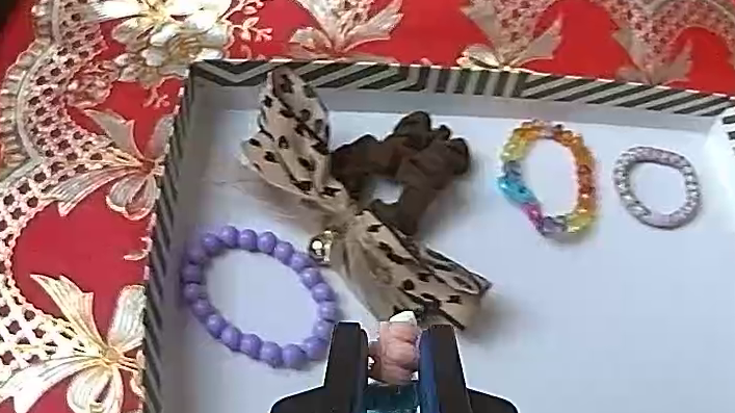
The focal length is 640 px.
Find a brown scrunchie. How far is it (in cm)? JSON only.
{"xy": [422, 158], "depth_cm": 30.8}
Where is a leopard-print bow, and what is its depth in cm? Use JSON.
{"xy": [387, 266], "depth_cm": 28.3}
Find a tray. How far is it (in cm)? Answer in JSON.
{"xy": [658, 360], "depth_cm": 29.4}
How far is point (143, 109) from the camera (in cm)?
33.7
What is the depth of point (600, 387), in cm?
28.3
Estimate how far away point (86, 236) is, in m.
0.29
